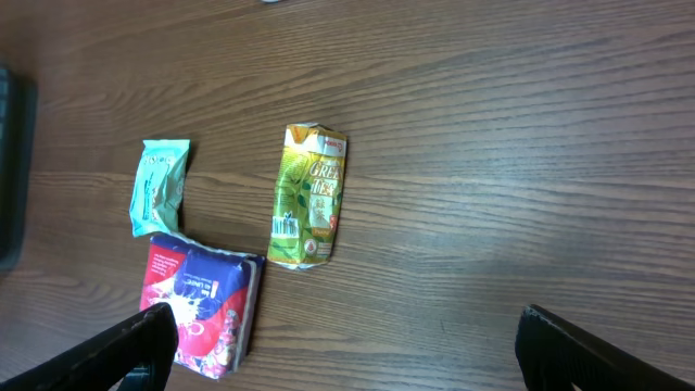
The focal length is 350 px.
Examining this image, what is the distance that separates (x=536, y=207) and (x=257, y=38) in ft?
1.193

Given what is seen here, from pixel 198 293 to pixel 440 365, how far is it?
24.5 cm

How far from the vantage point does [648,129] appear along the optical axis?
275 mm

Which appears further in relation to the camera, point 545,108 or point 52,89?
point 52,89

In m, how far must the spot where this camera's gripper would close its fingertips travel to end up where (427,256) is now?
0.251

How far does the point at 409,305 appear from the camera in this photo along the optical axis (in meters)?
0.334

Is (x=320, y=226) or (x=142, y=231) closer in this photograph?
(x=320, y=226)

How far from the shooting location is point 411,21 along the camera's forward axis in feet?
1.175

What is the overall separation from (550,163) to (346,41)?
238 millimetres

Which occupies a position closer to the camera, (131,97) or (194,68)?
(194,68)

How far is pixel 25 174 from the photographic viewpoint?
59.1 centimetres

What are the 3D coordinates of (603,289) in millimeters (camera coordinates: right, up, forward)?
(206, -76, 277)

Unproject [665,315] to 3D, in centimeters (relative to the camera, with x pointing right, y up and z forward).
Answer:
(24.0, -9.1, 26.1)

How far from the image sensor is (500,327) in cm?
30.2

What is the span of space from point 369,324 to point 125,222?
37.5 cm

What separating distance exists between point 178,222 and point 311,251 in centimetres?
22.2

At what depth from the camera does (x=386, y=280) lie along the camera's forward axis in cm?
34.4

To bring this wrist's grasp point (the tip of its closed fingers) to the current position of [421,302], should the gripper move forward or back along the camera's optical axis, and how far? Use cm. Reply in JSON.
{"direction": "forward", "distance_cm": 23.5}

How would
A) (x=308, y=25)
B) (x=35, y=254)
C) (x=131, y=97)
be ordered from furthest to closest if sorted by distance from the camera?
(x=35, y=254)
(x=131, y=97)
(x=308, y=25)

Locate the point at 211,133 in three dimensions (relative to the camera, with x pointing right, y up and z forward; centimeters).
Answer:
(-16.9, 7.7, 44.7)

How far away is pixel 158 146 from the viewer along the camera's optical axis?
46.2cm

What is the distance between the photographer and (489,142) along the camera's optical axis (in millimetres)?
319

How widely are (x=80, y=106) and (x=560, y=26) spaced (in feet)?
2.168

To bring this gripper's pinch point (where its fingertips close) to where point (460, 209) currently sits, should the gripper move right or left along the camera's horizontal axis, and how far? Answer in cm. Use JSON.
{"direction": "right", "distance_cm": 10.8}

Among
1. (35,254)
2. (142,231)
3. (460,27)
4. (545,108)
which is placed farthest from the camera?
(35,254)

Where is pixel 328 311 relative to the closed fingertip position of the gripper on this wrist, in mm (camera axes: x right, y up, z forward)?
(-16, -87, 270)

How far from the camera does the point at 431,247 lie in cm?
33.1
